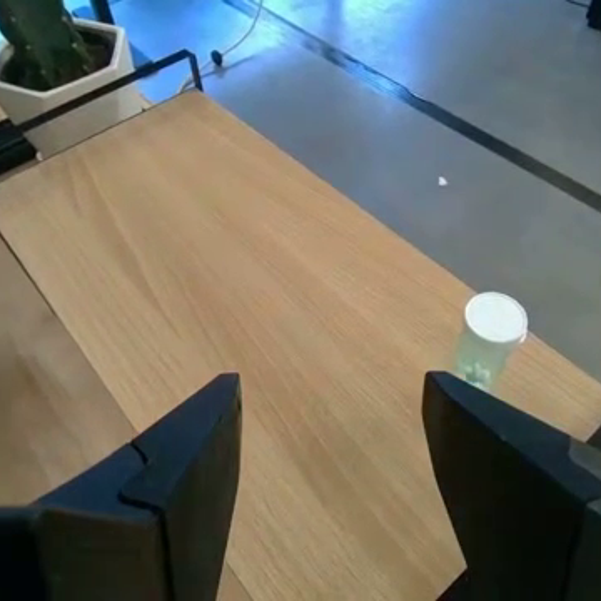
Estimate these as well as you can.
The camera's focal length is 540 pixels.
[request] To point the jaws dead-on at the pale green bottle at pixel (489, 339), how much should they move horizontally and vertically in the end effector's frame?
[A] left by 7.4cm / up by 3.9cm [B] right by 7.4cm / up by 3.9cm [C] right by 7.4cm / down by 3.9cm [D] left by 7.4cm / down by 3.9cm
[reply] C
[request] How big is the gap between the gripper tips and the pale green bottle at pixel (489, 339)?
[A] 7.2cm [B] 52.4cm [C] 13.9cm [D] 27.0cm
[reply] C
